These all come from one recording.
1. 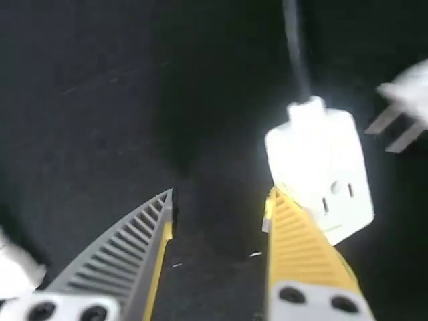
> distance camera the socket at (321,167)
approximately 110 millimeters
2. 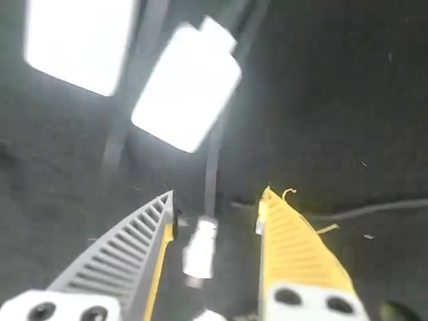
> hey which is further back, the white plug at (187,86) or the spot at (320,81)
the spot at (320,81)
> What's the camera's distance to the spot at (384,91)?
approximately 158 millimeters
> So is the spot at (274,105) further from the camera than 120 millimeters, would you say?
yes
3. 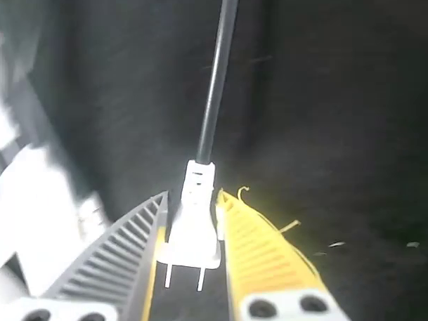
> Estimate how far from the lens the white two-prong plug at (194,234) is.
approximately 122 millimeters
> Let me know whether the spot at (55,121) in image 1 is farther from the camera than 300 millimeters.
no
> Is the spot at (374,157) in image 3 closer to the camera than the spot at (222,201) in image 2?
yes
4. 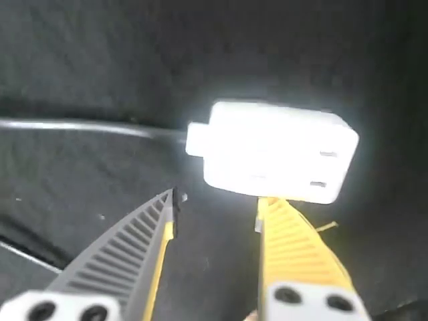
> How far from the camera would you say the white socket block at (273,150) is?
approximately 108 millimeters
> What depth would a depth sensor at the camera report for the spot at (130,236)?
approximately 99 millimeters
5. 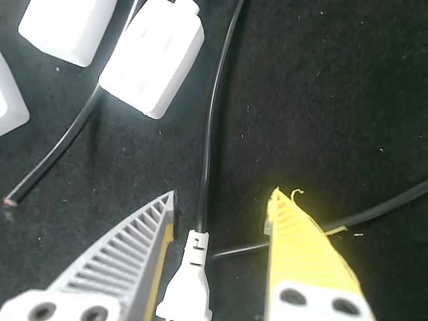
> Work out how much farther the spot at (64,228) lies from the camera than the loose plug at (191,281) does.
approximately 33 millimeters
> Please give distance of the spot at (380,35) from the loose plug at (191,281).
approximately 143 millimeters
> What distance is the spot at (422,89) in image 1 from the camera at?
approximately 114 millimeters
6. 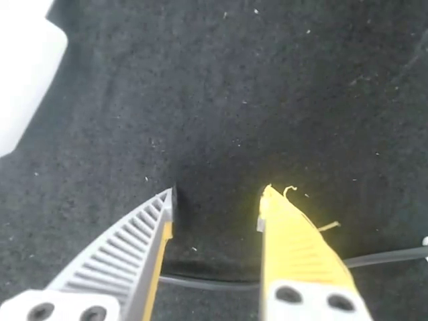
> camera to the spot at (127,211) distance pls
approximately 119 millimeters
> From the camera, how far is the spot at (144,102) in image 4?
approximately 119 millimeters
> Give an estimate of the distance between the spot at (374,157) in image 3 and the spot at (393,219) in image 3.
approximately 35 millimeters
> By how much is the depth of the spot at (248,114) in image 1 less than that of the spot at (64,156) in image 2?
43 millimeters
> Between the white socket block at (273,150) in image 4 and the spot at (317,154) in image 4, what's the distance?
approximately 15 millimeters
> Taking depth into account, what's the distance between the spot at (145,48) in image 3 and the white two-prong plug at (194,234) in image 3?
approximately 74 millimeters
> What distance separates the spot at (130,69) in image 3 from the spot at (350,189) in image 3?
approximately 110 millimeters
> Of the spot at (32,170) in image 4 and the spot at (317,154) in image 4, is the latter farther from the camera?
no
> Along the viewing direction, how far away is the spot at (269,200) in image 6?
approximately 114 millimeters
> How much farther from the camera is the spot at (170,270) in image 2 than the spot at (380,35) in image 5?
72 millimeters
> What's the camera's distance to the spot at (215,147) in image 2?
approximately 169 millimeters
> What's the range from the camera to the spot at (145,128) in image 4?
approximately 124 millimeters
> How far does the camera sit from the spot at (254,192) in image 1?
approximately 137 millimeters
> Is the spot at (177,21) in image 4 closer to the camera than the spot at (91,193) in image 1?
yes
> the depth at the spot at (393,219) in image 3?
approximately 154 millimeters
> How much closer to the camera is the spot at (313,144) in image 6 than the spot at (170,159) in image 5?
30 millimeters
